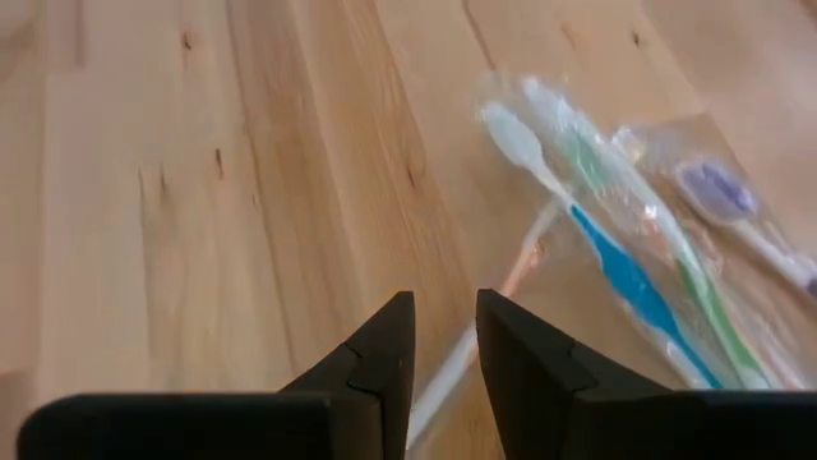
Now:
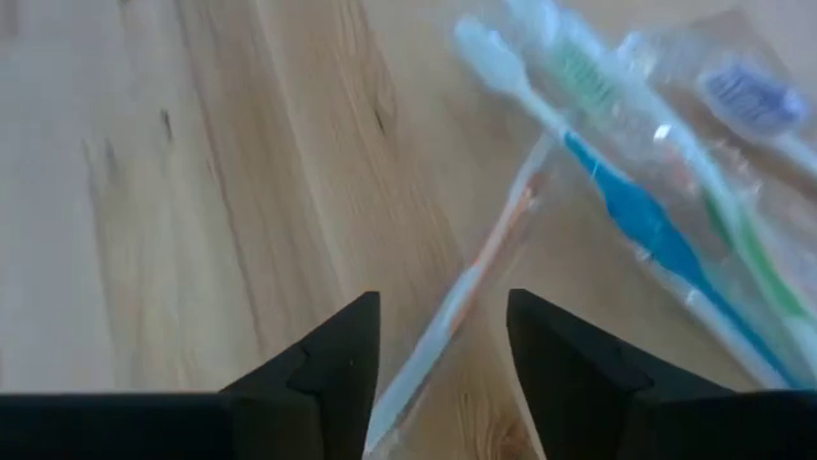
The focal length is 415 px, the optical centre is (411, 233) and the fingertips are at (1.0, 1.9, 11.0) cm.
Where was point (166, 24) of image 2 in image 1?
[224, 75]
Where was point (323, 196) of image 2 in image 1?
[357, 238]
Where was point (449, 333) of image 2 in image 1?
[465, 366]
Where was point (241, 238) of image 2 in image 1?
[280, 269]
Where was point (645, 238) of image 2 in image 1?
[631, 296]
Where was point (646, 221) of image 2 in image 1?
[633, 282]
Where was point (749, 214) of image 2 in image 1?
[714, 281]
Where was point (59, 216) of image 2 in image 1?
[109, 235]
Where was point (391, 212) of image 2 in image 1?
[416, 256]
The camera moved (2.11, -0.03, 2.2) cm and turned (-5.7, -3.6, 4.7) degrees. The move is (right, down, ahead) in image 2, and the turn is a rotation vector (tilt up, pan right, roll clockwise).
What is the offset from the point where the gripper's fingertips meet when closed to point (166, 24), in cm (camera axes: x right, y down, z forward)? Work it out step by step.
In image 1: (224, 75)
Lens distortion: small
With the camera's turn undone = (224, 75) rotated by (5.7, 3.6, -4.7) degrees = (233, 46)
Shift in x = 233 - 166 = 67 px
Pixels from centre = 233 - 411 = -178 px
Depth = (focal length * move right - pixels from centre * move ahead) / shift = (415 * 2.11 - (-178) * 2.2) / 67 = (875.65 - (-391.6)) / 67 = 1267.25 / 67 = 18.9 cm
Right of the camera: about -11.3 cm
Down from the camera: about -9.6 cm
Offset = (right, down, depth) - fingertips = (-11.3, -9.6, 18.9) - (1.0, 1.9, 11.0) = (-12.3, -11.5, 7.9) cm
Is that point where the fingertips would close? no
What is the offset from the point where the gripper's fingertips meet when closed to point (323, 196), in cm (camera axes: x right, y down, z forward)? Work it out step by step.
In image 1: (357, 238)
Lens distortion: small
With the camera's turn undone = (357, 238) rotated by (5.7, 3.6, -4.7) degrees = (382, 200)
Shift in x = 382 - 323 = 59 px
Pixels from centre = 382 - 411 = -29 px
Depth = (focal length * move right - pixels from centre * move ahead) / shift = (415 * 2.11 - (-29) * 2.2) / 59 = (875.65 - (-63.8)) / 59 = 939.45 / 59 = 15.9 cm
Right of the camera = (x - centre x) * depth / focal length = (323 - 411) * 15.9 / 415 = -3.4 cm
Down from the camera = (y - centre y) * depth / focal length = (196 - 233) * 15.9 / 415 = -1.4 cm
Offset = (right, down, depth) - fingertips = (-3.4, -1.4, 15.9) - (1.0, 1.9, 11.0) = (-4.4, -3.3, 4.9) cm
Is that point where the fingertips would close? no
